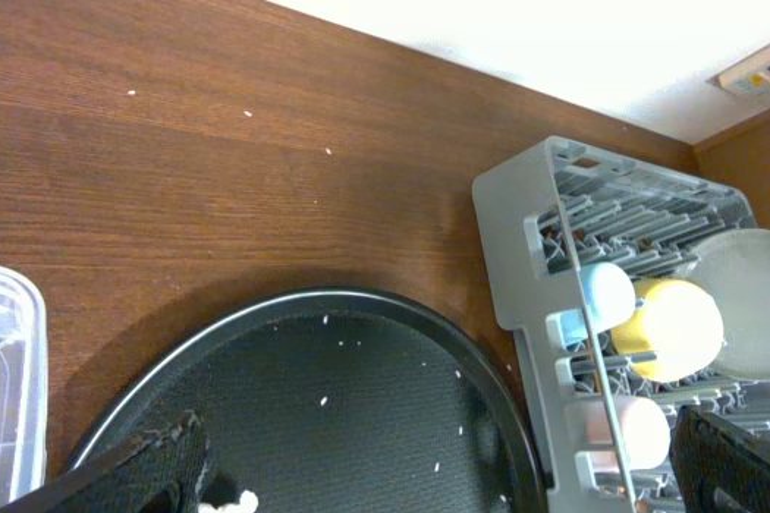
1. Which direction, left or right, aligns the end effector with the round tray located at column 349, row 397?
For the round tray located at column 349, row 397, it's left.
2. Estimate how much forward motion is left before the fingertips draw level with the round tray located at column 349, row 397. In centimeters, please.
The round tray located at column 349, row 397 is 20.9 centimeters ahead.
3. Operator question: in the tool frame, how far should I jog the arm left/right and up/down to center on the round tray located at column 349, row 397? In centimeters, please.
Move the gripper 7.1 centimeters to the left and 17.7 centimeters down.
